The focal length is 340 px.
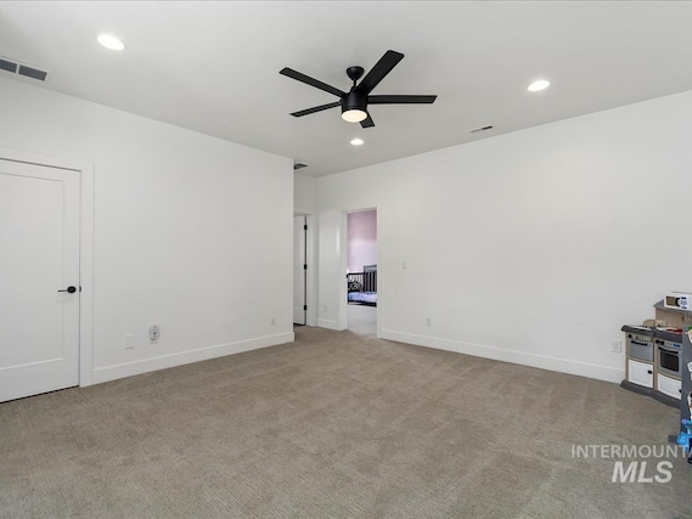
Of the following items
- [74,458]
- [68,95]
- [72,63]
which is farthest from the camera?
[68,95]

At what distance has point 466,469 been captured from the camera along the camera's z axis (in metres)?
2.11

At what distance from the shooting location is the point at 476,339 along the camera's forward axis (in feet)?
15.1

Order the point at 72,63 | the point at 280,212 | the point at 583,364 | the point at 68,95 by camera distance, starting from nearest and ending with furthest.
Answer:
the point at 72,63 → the point at 68,95 → the point at 583,364 → the point at 280,212

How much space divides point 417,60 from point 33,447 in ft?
12.9

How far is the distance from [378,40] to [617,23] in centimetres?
156

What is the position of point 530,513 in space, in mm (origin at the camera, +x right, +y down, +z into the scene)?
(938, 1295, 1762)

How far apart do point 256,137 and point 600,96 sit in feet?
12.3

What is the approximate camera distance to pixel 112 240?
3.48 m

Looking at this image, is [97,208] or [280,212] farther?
[280,212]

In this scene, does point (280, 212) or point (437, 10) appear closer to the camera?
point (437, 10)

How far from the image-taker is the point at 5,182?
2.88 m

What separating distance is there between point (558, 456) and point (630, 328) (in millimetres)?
1860

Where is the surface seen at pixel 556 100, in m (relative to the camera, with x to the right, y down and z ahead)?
(2.06, -1.57, 3.42)

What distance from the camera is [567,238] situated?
393 cm

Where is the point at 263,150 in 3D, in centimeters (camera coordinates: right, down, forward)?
(-121, -160, 488)

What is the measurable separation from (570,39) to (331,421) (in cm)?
333

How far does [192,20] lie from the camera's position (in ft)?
7.13

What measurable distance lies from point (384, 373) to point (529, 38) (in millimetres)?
3282

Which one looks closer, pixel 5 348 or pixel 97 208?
pixel 5 348

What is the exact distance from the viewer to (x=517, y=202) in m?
4.29

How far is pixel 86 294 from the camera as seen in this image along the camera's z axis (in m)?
3.31

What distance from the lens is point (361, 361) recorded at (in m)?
4.27
